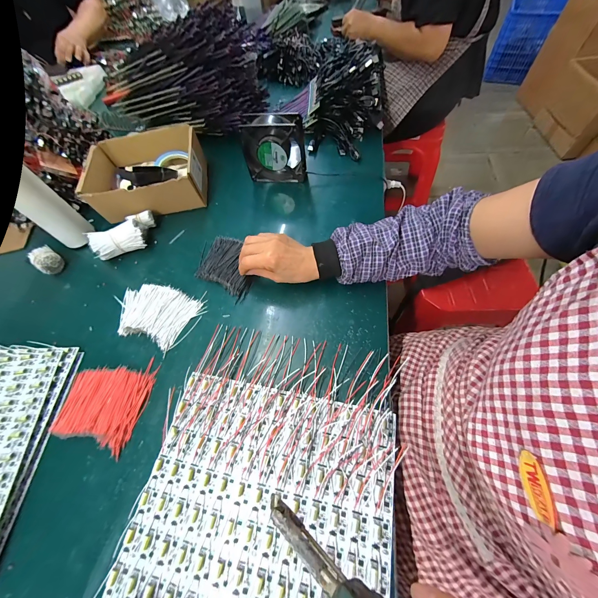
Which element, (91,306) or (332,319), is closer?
(332,319)

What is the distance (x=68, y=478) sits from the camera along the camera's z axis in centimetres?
32.3

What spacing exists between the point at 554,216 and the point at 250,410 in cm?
38.9

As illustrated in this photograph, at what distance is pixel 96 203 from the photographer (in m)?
0.499

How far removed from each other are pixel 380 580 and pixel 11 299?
0.715 metres

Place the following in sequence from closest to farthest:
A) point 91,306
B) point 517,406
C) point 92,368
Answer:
point 517,406, point 92,368, point 91,306

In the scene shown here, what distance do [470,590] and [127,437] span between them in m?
0.466

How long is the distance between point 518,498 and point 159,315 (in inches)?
18.57

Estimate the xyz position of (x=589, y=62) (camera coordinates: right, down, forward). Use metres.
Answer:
(1.550, -1.262, 1.362)

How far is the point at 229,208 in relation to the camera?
55.3 centimetres

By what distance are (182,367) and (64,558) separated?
23.2 cm

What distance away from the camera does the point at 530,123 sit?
166.0 cm

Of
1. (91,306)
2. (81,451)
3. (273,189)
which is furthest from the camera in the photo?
(273,189)

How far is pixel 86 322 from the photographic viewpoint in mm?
445

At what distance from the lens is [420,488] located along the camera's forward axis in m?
0.338

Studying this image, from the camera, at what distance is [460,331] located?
42.8cm

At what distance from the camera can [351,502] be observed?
0.951 ft

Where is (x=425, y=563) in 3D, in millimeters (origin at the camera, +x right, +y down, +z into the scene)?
(163, 340, 328)

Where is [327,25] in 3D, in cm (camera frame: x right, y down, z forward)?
(12.2, -115.4, 107.8)

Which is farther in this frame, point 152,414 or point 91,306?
point 91,306

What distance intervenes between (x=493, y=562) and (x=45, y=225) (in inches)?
33.18

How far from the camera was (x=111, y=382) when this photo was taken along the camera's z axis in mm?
371

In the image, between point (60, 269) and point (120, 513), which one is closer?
point (120, 513)
